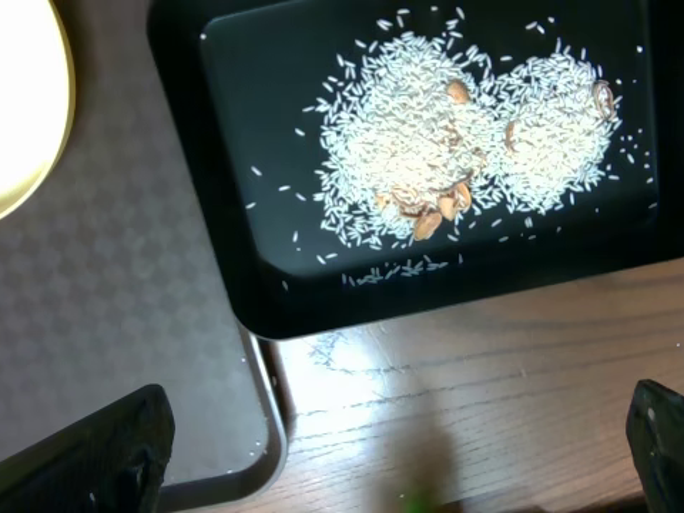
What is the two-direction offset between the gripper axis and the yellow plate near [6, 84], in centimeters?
left by 21.3 centimeters / up by 5.1 centimeters
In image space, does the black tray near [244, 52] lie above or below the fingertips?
above
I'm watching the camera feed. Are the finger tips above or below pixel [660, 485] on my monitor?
above
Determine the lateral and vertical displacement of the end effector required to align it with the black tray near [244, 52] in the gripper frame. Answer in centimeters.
left by 8.2 centimeters / up by 6.7 centimeters
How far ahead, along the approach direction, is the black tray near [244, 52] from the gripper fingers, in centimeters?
20.6 centimeters
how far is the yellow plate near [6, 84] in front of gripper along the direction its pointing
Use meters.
0.195 meters
